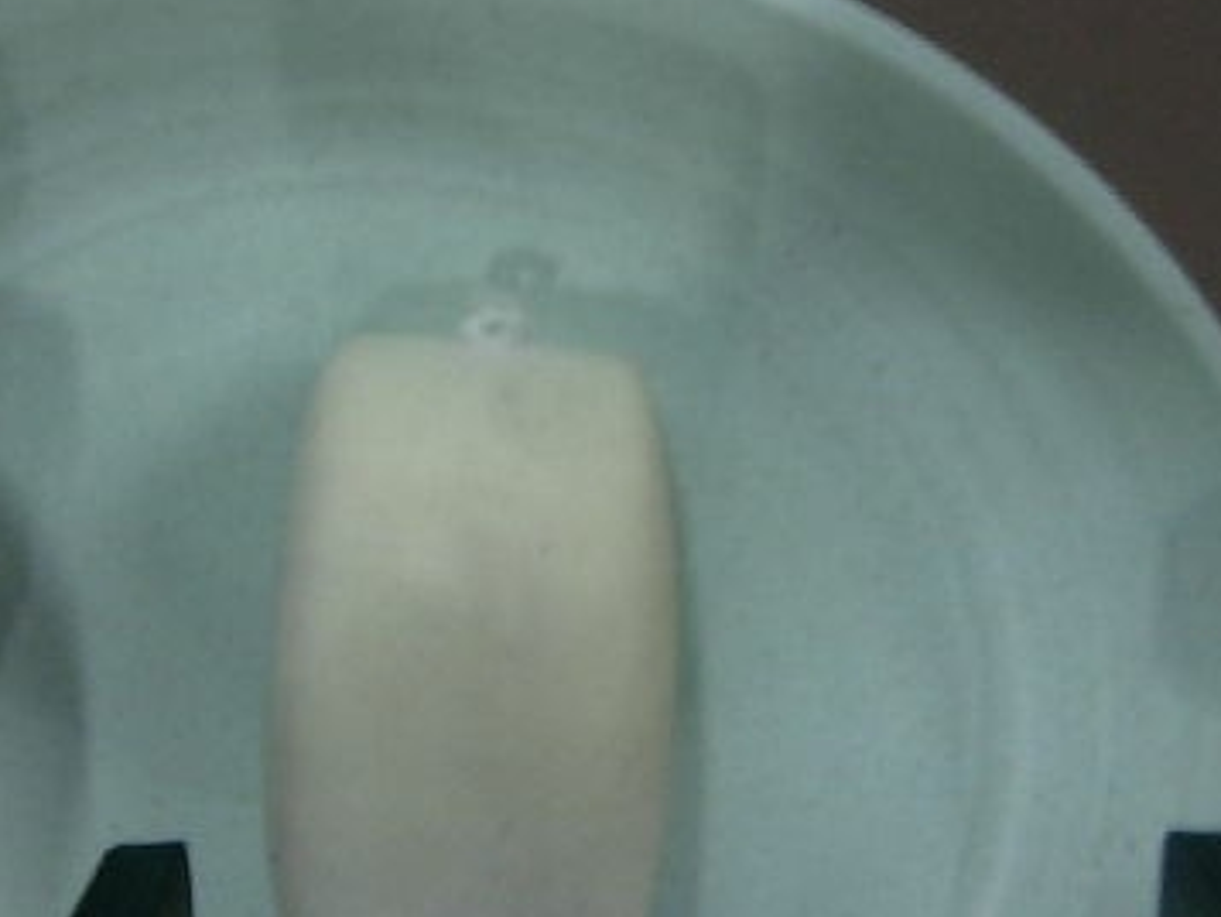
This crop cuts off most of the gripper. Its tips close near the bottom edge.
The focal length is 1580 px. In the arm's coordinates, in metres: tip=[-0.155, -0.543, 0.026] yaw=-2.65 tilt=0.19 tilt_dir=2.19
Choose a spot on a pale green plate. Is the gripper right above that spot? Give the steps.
Pale green plate: at (59, 183)
Where the gripper would land: (665, 874)
Error right in the image: about -0.059 m
Error up in the image: about 0.069 m
Image right, in the arm's axes = (cos(yaw), sin(yaw)) = (cos(-2.65), sin(-2.65)) = (-0.882, -0.472)
Image up, in the arm's axes = (-sin(yaw), cos(yaw)) = (0.472, -0.882)
Move = error right * image right + error up * image up = -0.059 * (-0.882, -0.472) + 0.069 * (0.472, -0.882) = (0.085, -0.033) m
Target = tip + move = (-0.155, -0.543) + (0.085, -0.033) = (-0.070, -0.576) m
Length of the move = sqrt(0.085^2 + (-0.033)^2) = 0.091 m
Lined up (within 0.02 m)? 0.091 >= 0.02, so no
